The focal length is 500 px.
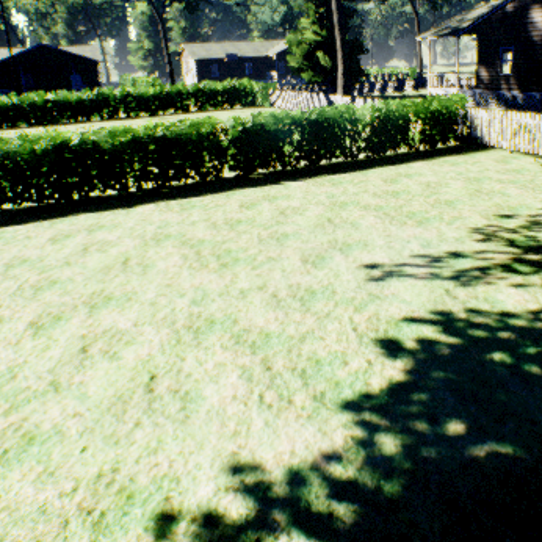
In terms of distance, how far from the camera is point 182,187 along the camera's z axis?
14567 millimetres

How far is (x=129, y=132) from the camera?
13411 mm

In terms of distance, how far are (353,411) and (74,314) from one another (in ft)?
14.7

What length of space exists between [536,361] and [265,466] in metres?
3.06

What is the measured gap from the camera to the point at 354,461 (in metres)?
4.51

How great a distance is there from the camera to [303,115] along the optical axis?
577 inches

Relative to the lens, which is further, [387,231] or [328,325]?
[387,231]

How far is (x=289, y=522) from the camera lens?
409cm

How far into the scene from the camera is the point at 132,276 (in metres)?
8.79

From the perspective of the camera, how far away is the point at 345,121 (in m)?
16.0

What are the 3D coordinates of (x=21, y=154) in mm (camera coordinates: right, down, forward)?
(-6280, -3055, 13396)

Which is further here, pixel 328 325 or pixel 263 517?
pixel 328 325

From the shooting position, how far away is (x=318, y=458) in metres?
4.61

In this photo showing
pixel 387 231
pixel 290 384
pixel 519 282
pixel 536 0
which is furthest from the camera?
pixel 536 0

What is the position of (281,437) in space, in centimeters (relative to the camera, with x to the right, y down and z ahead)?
(13, 146, 490)

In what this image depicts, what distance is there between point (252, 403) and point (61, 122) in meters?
36.1

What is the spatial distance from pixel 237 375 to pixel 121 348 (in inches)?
66.2

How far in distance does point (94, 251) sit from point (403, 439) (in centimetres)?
734

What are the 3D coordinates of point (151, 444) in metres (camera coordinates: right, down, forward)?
(-1.04, 1.51, 5.08)

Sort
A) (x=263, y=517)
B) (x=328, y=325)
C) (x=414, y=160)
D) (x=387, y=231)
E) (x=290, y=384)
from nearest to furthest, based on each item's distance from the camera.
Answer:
(x=263, y=517) < (x=290, y=384) < (x=328, y=325) < (x=387, y=231) < (x=414, y=160)

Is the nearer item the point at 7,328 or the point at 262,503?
the point at 262,503

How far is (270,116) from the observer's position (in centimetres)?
1440

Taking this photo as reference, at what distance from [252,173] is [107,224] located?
4.54m
